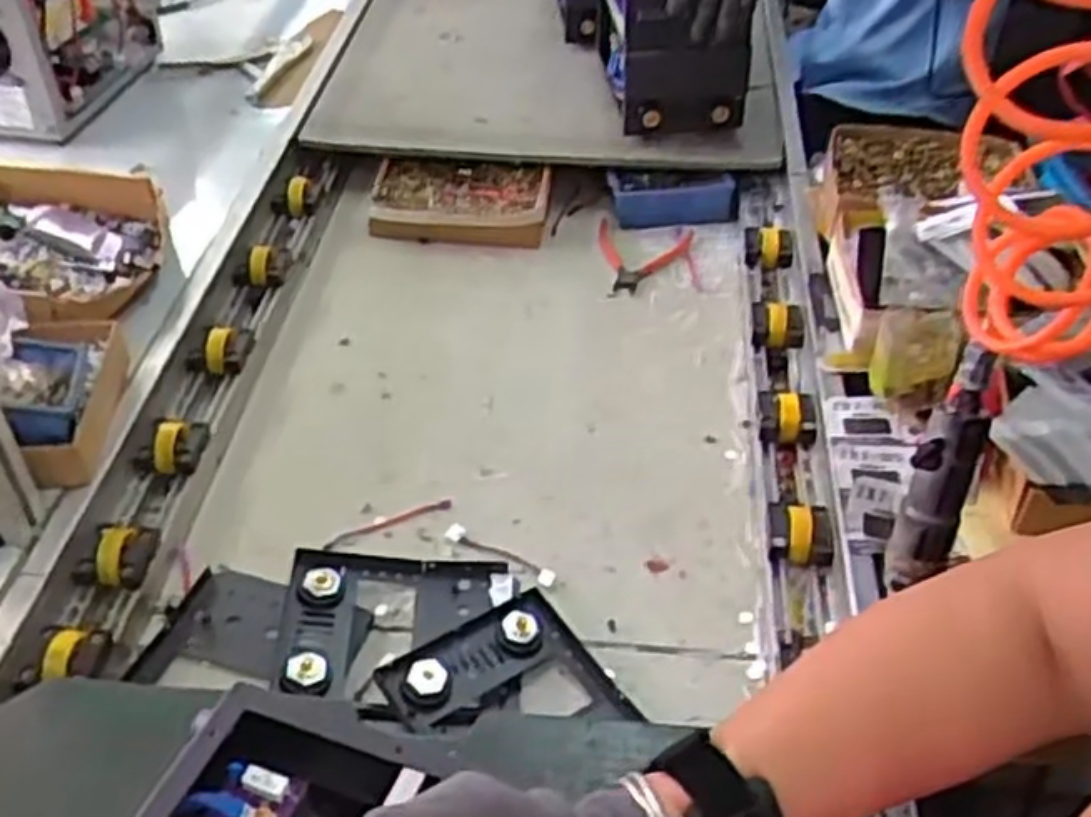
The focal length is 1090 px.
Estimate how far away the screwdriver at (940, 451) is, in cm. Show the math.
Edge pixels: (979, 344), (901, 589)
Actual size across the view ≈ 17.8 cm
Apparent size = sqrt((979 - 901)^2 + (589 - 344)^2) = 257 px
Distance from the camera = focal length * actual size / apparent size = 1090 * 17.8 / 257 = 75.5 cm
